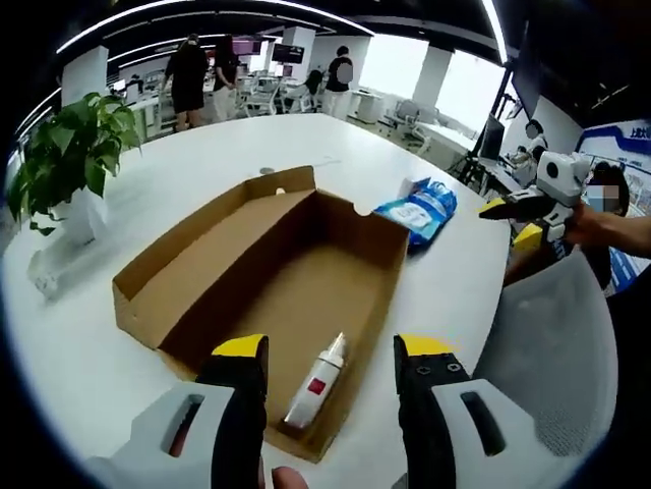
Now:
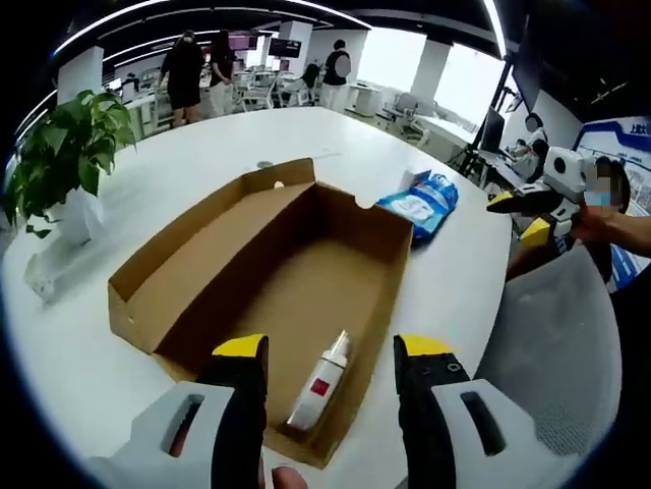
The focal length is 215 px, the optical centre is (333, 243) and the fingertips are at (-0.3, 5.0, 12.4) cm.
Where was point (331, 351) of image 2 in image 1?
[329, 352]
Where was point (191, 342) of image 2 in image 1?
[193, 341]
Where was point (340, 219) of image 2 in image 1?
[339, 225]
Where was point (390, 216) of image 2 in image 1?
[387, 223]
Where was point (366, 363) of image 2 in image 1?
[361, 364]
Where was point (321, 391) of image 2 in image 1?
[318, 390]
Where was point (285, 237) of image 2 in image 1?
[285, 242]
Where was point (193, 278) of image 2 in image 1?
[195, 281]
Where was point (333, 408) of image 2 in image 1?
[328, 406]
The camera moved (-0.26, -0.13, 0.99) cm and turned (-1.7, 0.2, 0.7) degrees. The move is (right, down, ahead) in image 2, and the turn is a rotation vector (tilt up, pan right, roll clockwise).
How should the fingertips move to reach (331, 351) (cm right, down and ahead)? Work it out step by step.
In image 1: (329, 352)
Lens distortion: small
Corrected for the turn = (329, 352) rotated by (1.7, -0.2, -0.7) degrees = (330, 344)
Disparity in y = 344 - 351 = -7 px, too small to triangulate
Estimated depth: about 20.2 cm
Right of the camera: about -0.2 cm
Down from the camera: about 11.1 cm
From the fingertips = (right, down, depth) - fingertips = (-0.2, 11.1, 20.2) - (-0.3, 5.0, 12.4) = (0.1, 6.1, 7.8) cm
Would closing now pinch that exact spot? no
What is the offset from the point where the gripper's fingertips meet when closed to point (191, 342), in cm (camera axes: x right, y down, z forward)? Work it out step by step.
In image 1: (193, 341)
Lens distortion: too large to triangulate
Estimated depth: about 15.5 cm
Right of the camera: about -13.5 cm
Down from the camera: about 9.4 cm
From the fingertips = (right, down, depth) - fingertips = (-13.5, 9.4, 15.5) - (-0.3, 5.0, 12.4) = (-13.2, 4.4, 3.1) cm
Would closing now pinch that exact spot? no
